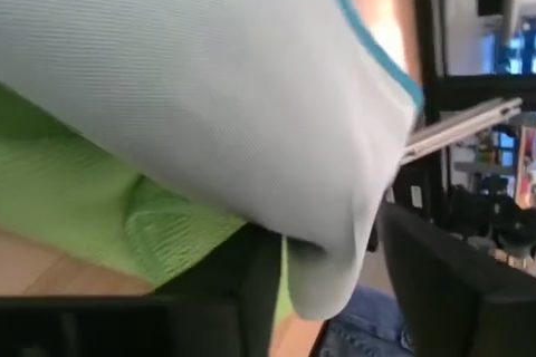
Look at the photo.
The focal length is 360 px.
Q: Measured only along the gripper's pointing direction, how far away from the fingertips is the blue cloth at <356, 329>?
A: ~125 mm
Q: you're the gripper. is the green towel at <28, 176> less than 200 mm from your fingertips?
A: yes
Q: Lateral shift needed to align the end effector with the blue cloth at <356, 329>?
A: right by 34 mm
